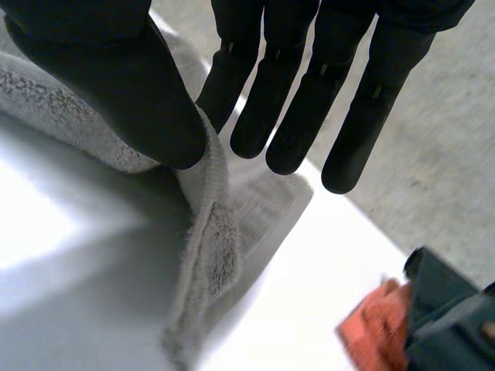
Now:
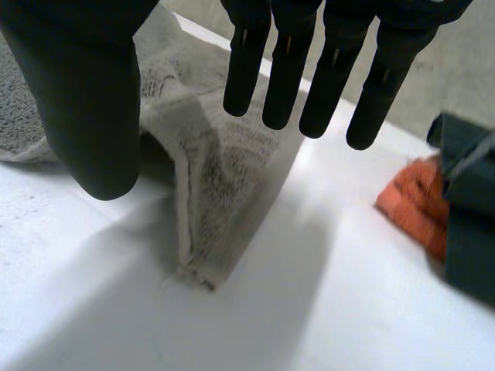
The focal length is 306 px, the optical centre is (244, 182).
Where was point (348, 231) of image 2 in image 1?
[303, 358]
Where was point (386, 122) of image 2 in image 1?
[372, 224]
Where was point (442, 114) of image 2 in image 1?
[423, 247]
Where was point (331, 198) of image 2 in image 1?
[297, 311]
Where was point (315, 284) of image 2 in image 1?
out of view
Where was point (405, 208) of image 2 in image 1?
[366, 345]
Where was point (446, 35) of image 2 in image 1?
[444, 165]
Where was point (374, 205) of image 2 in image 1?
[337, 329]
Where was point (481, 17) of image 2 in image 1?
[477, 160]
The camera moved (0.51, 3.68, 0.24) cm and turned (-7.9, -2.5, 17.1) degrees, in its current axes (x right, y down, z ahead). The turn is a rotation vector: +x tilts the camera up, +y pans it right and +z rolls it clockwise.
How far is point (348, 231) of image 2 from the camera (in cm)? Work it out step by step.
In image 1: (303, 358)
Lens distortion: small
Corrected for the turn = (303, 358) rotated by (7.9, 2.5, -17.1) degrees = (354, 283)
Disparity in y = 283 - 231 = 52 px
Pixels from centre = 283 - 182 = 101 px
Depth = (focal length * move down - pixels from centre * move ahead) / disparity = (306 * 3.68 - 101 * 0.24) / 52 = (1126.08 - 24.24) / 52 = 1101.84 / 52 = 21.2 cm
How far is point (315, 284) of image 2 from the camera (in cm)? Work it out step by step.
In image 1: out of view, so can't triangulate
Estimated depth ≈ 15.9 cm
